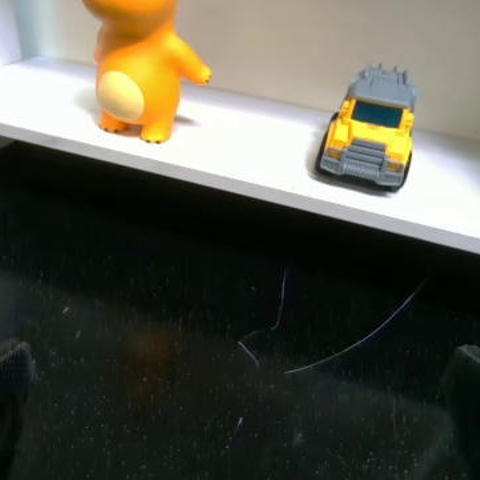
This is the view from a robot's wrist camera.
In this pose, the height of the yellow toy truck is 67 mm.
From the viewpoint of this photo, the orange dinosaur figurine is 308 mm away.
